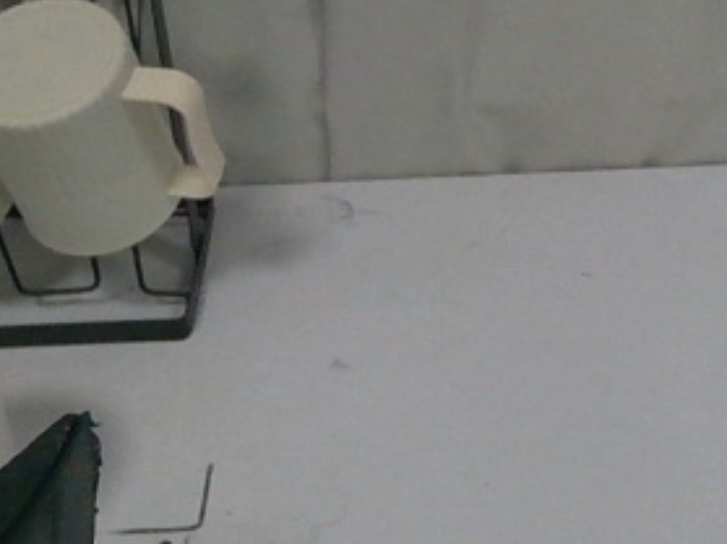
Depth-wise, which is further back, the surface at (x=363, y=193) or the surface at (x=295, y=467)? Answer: the surface at (x=363, y=193)
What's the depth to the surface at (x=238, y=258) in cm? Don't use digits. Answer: fifty-nine centimetres
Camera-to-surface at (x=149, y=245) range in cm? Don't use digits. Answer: fifty-nine centimetres
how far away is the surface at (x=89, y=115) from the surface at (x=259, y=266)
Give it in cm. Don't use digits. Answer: seventeen centimetres
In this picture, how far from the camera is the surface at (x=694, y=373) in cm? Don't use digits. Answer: fifty centimetres
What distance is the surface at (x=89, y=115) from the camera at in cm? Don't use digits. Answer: forty-two centimetres
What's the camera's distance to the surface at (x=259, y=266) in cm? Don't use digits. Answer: fifty-eight centimetres
